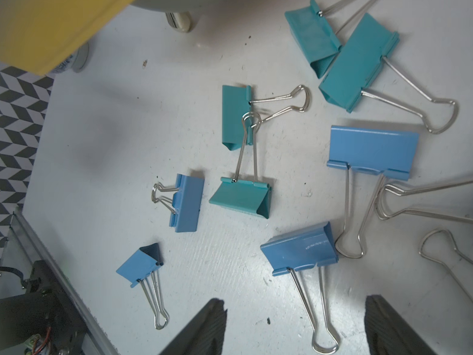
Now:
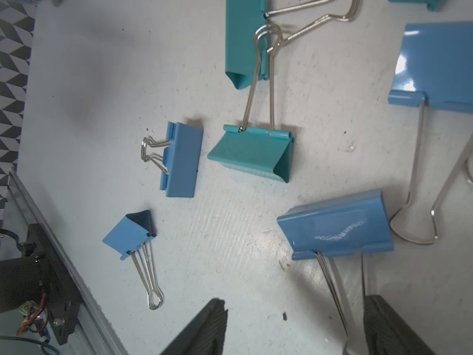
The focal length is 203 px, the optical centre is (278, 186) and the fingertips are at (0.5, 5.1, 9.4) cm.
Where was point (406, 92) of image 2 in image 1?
[336, 161]
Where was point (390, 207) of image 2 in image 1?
[335, 233]
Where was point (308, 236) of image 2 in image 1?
[283, 257]
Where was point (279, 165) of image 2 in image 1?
[261, 207]
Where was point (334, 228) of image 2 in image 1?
[300, 250]
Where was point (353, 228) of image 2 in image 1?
[313, 249]
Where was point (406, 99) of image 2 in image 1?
[336, 166]
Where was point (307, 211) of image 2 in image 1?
[282, 239]
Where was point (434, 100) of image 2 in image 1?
[352, 167]
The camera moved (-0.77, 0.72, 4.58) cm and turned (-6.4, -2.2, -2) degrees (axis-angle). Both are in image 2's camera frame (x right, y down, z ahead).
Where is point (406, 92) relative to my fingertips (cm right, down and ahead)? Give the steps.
In image 1: (336, 161)
Lens distortion: small
Corrected for the turn = (336, 161) rotated by (6.4, 2.2, 2) degrees = (347, 139)
Shift in x = 347 - 406 = -59 px
Pixels from centre = 347 - 278 = 69 px
Depth = (focal length * move right - pixels from centre * move ahead) / shift = (203 * (-0.77) - 69 * 4.58) / (-59) = (-156.31 - 316.02) / (-59) = -472.33 / (-59) = 8.0 cm
Right of the camera ≈ 5.0 cm
Down from the camera ≈ -3.5 cm
From the fingertips = (right, down, depth) - fingertips = (5.0, -3.5, 8.0) - (0.5, 5.1, 9.4) = (4.5, -8.6, -1.4) cm
Would the fingertips close on that exact spot? no
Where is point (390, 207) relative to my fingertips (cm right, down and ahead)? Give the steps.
In image 1: (335, 233)
Lens distortion: small
Corrected for the turn = (335, 233) rotated by (6.4, 2.2, 2) degrees = (341, 212)
Shift in x = 341 - 390 = -49 px
Pixels from centre = 341 - 278 = 63 px
Depth = (focal length * move right - pixels from centre * move ahead) / shift = (203 * (-0.77) - 63 * 4.58) / (-49) = (-156.31 - 288.54) / (-49) = -444.85 / (-49) = 9.1 cm
Right of the camera ≈ 4.9 cm
Down from the camera ≈ 0.8 cm
From the fingertips = (right, down, depth) - fingertips = (4.9, 0.8, 9.1) - (0.5, 5.1, 9.4) = (4.4, -4.3, -0.3) cm
Would the fingertips close on that exact spot? no
